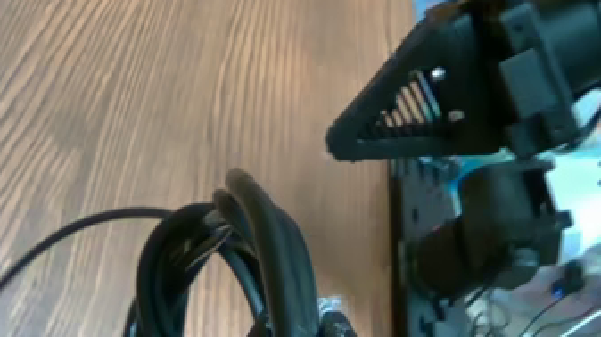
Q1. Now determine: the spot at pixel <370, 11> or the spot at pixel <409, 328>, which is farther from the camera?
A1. the spot at pixel <370, 11>

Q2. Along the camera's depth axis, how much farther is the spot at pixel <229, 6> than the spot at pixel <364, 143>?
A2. 34.3 centimetres

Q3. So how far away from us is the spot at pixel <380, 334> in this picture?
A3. 51.1 centimetres

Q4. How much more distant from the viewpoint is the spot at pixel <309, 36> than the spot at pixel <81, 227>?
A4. 24.7 centimetres

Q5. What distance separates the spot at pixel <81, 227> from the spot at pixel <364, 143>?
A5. 24.0 centimetres

